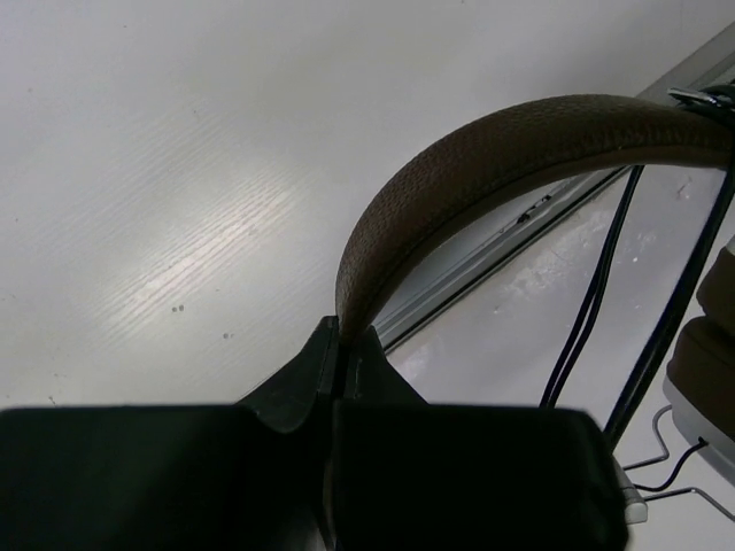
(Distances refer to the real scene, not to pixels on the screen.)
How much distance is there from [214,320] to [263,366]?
5.1 centimetres

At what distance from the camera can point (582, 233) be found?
357 mm

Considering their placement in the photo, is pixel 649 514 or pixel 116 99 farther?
pixel 649 514

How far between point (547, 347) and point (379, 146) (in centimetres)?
20.8

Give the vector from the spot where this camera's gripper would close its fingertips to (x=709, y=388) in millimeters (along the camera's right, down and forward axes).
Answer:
(129, 23, 11)

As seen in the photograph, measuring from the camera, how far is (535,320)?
0.361 metres

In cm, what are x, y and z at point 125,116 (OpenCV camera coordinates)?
(-17.0, -11.4, 31.3)

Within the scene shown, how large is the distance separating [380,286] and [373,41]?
0.276 m

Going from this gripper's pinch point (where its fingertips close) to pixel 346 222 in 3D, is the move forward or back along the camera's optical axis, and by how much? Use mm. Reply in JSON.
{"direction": "forward", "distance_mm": 191}

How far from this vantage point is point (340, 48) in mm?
322

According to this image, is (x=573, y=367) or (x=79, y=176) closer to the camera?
(x=79, y=176)

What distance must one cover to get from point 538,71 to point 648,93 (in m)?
0.093

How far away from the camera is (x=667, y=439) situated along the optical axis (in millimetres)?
385

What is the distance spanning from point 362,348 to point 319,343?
0.038 ft

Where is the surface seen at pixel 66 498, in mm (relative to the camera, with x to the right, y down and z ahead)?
(-20, 15, 30)

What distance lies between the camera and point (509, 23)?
0.333m

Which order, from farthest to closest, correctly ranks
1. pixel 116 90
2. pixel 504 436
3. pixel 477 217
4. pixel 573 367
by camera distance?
pixel 573 367 > pixel 116 90 > pixel 477 217 > pixel 504 436

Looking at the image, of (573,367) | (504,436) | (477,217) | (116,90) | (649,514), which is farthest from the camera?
(649,514)

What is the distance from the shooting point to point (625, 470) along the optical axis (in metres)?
0.386

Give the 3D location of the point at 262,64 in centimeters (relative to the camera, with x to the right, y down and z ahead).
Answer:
(-7.5, -15.2, 31.8)

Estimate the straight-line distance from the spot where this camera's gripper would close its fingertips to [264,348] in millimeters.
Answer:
214

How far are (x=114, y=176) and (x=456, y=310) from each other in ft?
0.888

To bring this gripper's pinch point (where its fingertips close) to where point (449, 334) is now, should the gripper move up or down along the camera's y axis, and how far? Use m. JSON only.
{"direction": "down", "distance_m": 0.027}

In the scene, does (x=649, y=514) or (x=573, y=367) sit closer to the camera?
(x=573, y=367)

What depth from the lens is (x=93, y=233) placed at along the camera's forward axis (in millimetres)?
322

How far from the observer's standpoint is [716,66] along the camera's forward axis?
35.6 centimetres

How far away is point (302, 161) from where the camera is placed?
1.083 ft
